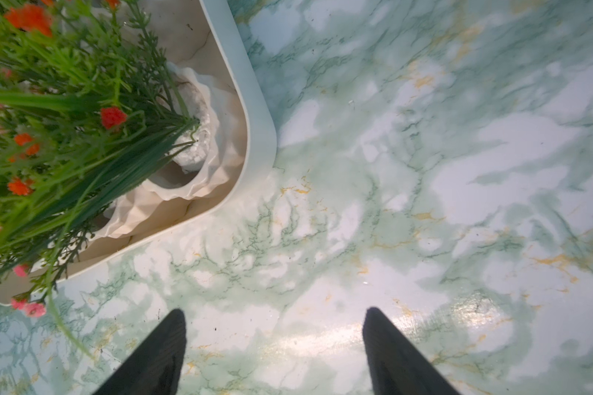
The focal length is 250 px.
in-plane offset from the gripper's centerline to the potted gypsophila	9.8 cm to the left / 6.4 cm up
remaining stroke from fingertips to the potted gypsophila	4.4 cm
